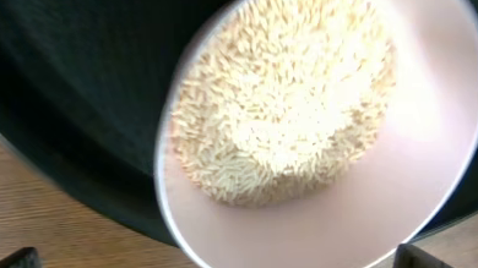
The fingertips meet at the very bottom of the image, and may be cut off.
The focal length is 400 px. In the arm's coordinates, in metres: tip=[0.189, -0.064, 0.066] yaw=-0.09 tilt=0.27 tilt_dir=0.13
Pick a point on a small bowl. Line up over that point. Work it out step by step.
Small bowl: at (294, 246)
Going straight down, the gripper lands at: (177, 156)
Gap right in the image ≈ 0.045 m
Gap up in the image ≈ -0.039 m
Image right, in the arm's axes = (cos(yaw), sin(yaw)) = (cos(-0.09), sin(-0.09)) = (0.996, -0.090)
Image up, in the arm's axes = (-sin(yaw), cos(yaw)) = (0.090, 0.996)
Move = gap right × image right + gap up × image up = 0.045 × (0.996, -0.090) + (-0.039) × (0.090, 0.996) = (0.041, -0.043) m
New position = tip + move = (0.189, -0.064) + (0.041, -0.043) = (0.230, -0.107) m
Length of the move = √(0.041² + (-0.043)²) = 0.059 m
Lined up already (within 0.02 m)? 0.059 ≥ 0.02, so no
